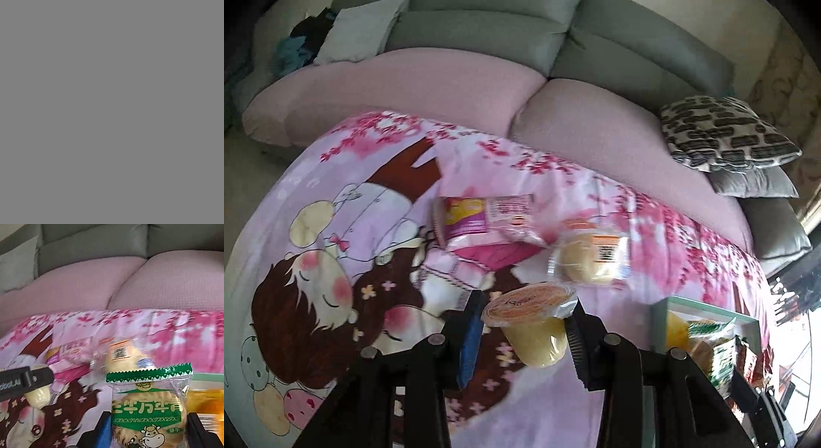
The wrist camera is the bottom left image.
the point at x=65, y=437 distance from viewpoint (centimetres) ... 21.1
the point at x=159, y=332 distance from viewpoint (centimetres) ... 32.1
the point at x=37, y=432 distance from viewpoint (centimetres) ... 23.0
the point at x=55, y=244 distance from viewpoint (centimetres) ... 110.7
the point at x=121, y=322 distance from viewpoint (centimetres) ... 37.5
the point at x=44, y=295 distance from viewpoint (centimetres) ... 72.4
